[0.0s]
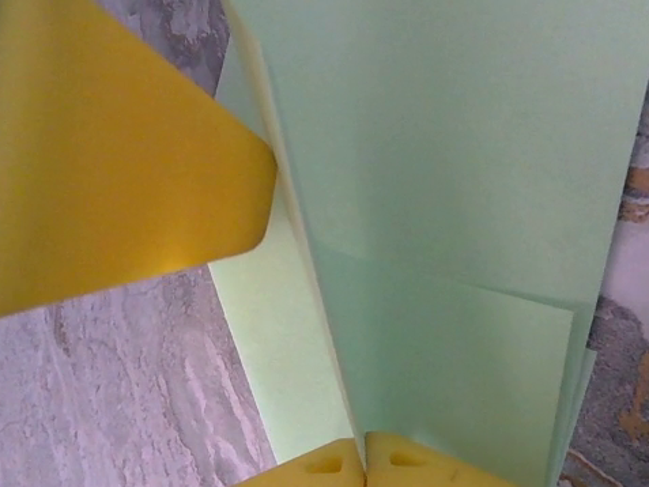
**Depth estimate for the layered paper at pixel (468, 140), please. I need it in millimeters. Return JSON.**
{"estimate_mm": 95}

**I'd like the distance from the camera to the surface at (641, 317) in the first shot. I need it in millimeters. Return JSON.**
{"estimate_mm": 76}

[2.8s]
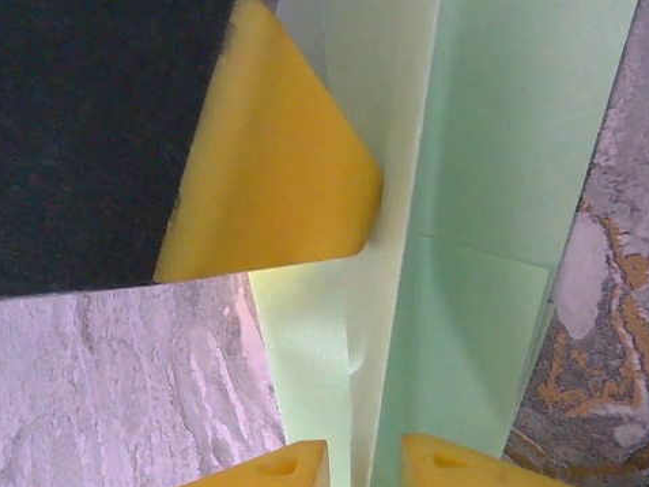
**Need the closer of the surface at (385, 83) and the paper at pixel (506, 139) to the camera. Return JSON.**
{"estimate": "paper at pixel (506, 139)"}

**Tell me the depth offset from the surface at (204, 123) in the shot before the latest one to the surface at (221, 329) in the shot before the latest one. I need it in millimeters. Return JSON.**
{"estimate_mm": 63}

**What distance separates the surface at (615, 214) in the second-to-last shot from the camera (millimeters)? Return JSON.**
{"estimate_mm": 79}

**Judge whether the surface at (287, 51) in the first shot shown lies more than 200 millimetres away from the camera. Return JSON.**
{"estimate": false}

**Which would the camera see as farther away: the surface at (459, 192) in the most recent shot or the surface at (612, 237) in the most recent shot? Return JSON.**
{"estimate": "surface at (459, 192) in the most recent shot"}

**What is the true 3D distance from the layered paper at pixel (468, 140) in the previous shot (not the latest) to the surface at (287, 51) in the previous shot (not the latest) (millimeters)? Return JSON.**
{"estimate_mm": 56}

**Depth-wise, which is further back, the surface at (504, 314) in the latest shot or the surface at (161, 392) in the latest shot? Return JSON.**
{"estimate": "surface at (161, 392) in the latest shot"}

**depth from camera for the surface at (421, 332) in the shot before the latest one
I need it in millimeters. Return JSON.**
{"estimate_mm": 99}

